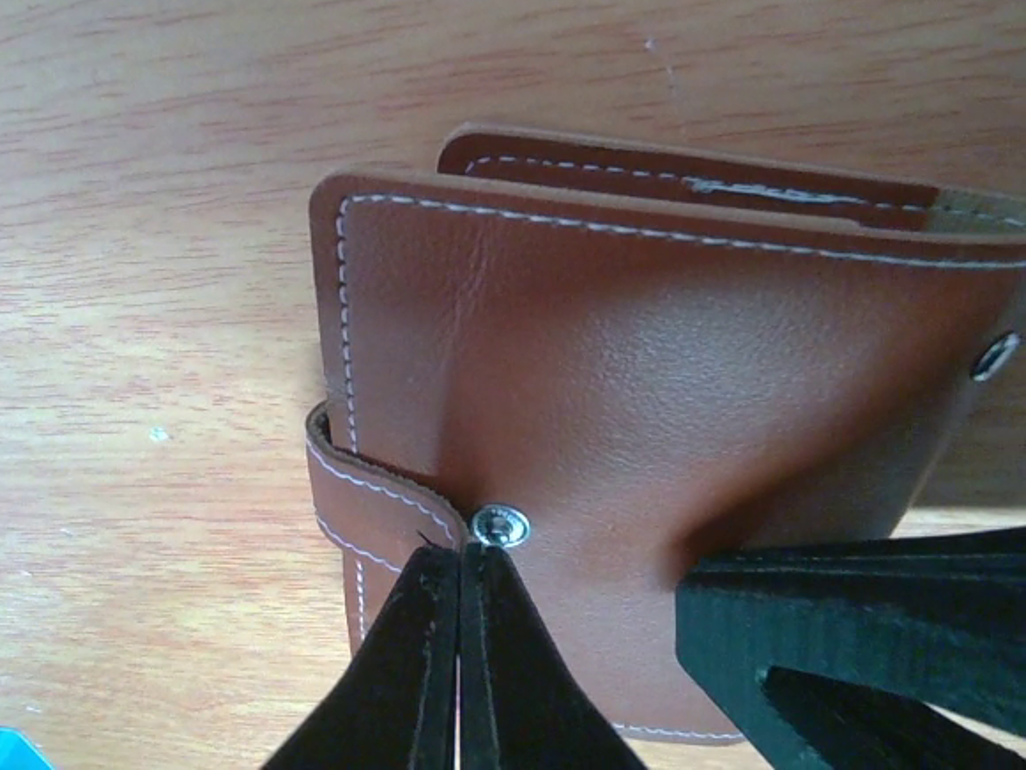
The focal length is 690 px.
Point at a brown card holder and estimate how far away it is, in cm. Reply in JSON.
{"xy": [681, 354], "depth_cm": 8.3}
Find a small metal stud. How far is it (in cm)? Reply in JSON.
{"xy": [501, 526], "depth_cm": 10.5}
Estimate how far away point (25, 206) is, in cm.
10.2
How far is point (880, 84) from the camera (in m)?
0.075
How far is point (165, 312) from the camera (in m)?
0.109
